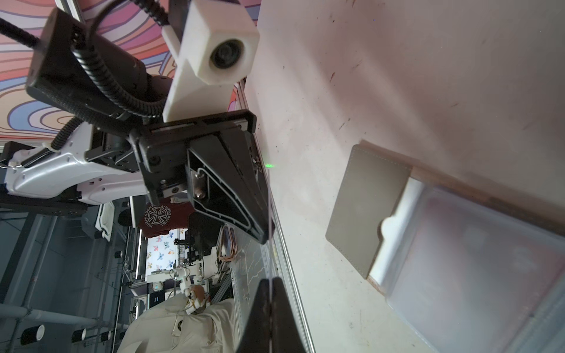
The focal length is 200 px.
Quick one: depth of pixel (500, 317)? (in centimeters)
10.1 cm
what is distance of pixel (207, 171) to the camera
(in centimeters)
14.0 cm
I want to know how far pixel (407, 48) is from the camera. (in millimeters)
149 mm
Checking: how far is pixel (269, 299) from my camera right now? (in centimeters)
7.7 cm
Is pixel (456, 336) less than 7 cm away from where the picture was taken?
No
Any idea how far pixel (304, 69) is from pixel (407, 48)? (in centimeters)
15.2 cm
